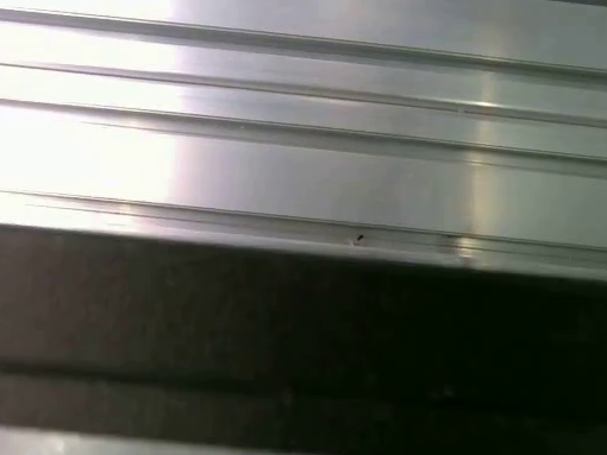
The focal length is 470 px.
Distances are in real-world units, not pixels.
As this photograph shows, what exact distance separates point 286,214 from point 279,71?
6.0cm

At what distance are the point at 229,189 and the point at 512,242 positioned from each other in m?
0.122

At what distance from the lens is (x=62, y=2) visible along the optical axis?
0.641ft

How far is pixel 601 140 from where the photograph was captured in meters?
0.198

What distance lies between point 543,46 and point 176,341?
195 mm

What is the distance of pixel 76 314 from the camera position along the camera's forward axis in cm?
18.8

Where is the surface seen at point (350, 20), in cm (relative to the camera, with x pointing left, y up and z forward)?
(-2.0, 8.7, 19.7)

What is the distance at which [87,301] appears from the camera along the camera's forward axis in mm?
188

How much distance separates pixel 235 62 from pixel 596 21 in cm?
15.6

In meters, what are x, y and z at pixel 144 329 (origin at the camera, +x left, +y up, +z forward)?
(0.063, -0.041, 0.188)

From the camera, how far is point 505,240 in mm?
198

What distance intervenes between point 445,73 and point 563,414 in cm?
14.8

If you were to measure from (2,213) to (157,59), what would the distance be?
0.090 m

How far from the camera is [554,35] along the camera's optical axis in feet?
0.646

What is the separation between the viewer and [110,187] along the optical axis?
19.7cm

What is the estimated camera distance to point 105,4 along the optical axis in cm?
19.5

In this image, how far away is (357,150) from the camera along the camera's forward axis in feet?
0.656

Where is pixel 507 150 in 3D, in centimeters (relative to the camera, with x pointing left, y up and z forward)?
(-8.7, 3.3, 20.0)
